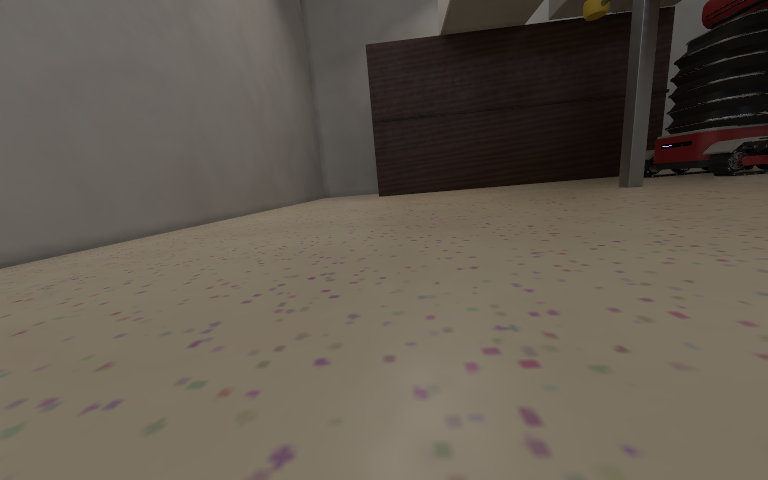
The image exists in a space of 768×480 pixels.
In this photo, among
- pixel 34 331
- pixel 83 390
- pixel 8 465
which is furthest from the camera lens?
pixel 34 331

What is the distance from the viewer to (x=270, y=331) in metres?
0.208

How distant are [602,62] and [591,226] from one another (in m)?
2.231

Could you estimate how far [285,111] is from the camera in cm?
206.9

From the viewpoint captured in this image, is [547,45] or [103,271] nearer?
[103,271]

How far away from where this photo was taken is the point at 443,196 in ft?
5.146

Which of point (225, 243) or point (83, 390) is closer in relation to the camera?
point (83, 390)

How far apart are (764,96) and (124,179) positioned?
245.9cm

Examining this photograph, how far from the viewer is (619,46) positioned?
1914 millimetres

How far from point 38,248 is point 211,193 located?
0.617m

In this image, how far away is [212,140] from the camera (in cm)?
122.6

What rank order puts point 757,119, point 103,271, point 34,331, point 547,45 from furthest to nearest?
point 547,45 > point 757,119 > point 103,271 > point 34,331

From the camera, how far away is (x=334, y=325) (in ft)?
0.685

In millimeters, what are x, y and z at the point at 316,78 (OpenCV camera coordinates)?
(-660, -1578, 2736)

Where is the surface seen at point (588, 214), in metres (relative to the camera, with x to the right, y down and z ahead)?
(0.428, -0.053, 0.586)

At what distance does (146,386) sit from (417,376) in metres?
0.152

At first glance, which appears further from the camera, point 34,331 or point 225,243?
point 225,243

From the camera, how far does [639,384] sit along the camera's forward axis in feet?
0.422

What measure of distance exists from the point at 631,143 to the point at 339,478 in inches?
57.25

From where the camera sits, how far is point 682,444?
0.328 ft

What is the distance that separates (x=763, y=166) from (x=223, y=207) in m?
2.390

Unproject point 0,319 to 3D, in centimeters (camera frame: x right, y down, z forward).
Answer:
(-38.5, 8.0, 28.1)

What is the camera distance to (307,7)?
103.01 inches
